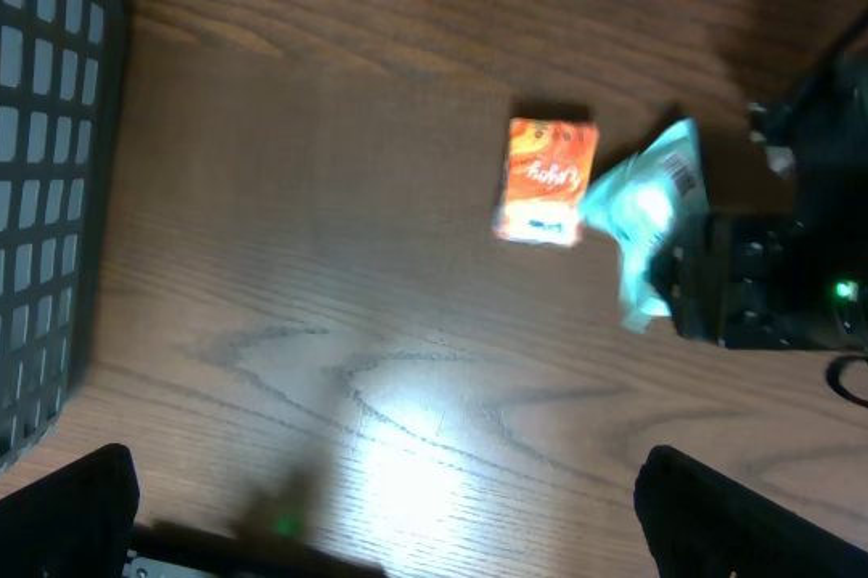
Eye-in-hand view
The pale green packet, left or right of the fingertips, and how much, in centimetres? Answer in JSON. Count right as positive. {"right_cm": 16.0}
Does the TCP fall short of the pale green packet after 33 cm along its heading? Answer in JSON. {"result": false}
